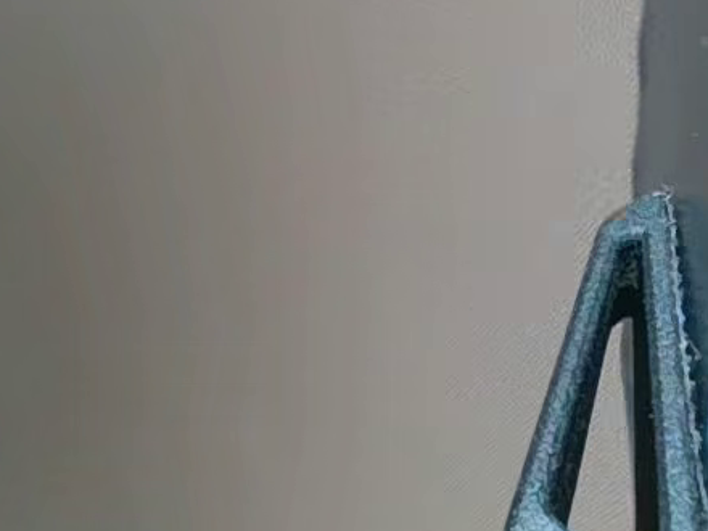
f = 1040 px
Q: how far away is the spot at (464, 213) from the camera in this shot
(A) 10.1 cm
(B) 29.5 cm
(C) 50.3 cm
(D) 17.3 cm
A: B
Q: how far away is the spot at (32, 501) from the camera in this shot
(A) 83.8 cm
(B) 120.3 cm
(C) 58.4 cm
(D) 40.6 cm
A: A
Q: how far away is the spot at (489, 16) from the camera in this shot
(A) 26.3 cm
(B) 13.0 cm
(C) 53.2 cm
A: A
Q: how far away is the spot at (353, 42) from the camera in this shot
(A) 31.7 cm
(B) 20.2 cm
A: A
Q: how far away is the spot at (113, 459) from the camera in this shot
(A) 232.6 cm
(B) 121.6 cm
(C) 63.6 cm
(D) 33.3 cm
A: C
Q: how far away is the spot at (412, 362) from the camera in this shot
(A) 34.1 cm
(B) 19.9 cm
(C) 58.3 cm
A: A
